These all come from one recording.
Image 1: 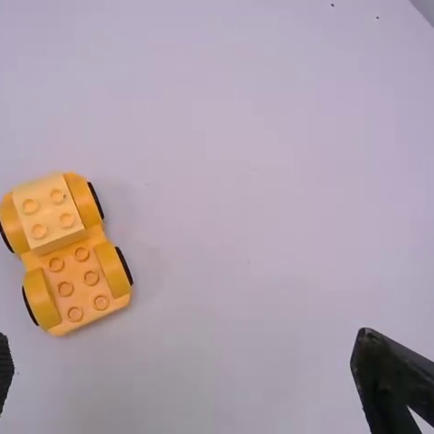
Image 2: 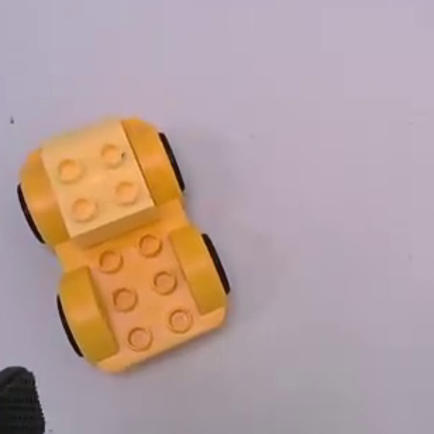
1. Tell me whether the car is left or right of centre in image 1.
left
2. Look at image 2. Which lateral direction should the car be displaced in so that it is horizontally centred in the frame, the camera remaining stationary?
right
